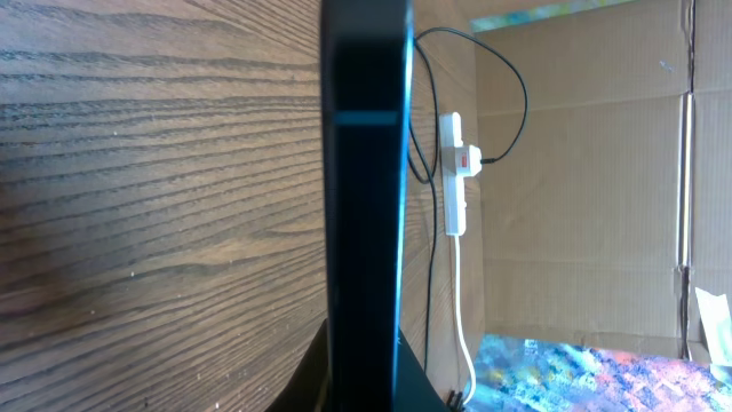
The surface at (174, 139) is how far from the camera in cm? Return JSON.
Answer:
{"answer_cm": 17.3}
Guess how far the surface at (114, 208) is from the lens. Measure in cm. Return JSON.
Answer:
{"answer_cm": 14.8}
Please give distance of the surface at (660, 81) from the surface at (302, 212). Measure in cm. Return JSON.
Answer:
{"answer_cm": 90.5}
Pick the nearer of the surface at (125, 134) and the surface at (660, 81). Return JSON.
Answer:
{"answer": "surface at (125, 134)"}
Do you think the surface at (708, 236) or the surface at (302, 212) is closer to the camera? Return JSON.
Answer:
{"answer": "surface at (302, 212)"}
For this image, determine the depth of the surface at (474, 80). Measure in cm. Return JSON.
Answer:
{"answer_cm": 92.3}
